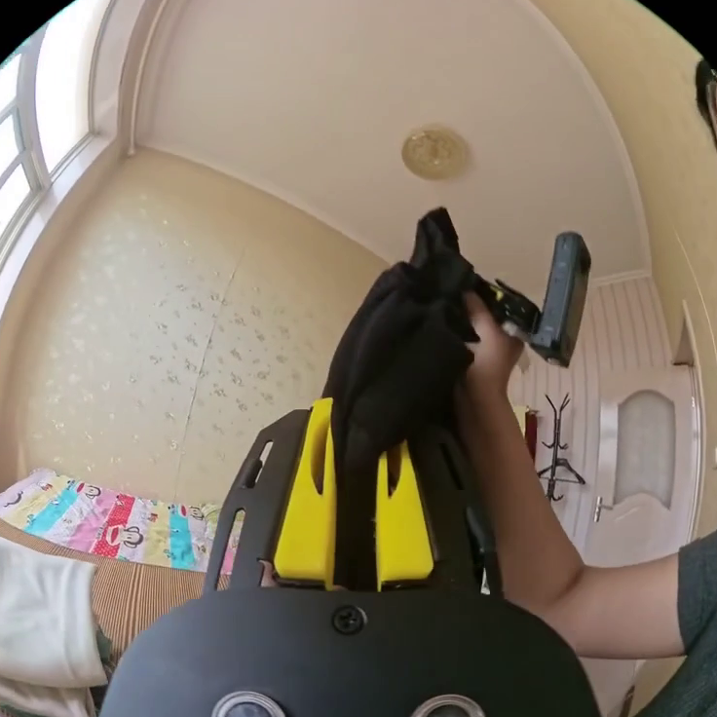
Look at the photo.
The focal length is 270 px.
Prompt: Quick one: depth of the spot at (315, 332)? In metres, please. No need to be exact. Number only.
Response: 2.44

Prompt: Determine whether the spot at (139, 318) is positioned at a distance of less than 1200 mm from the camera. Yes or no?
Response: no

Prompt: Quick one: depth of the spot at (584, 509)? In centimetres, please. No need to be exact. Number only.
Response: 161

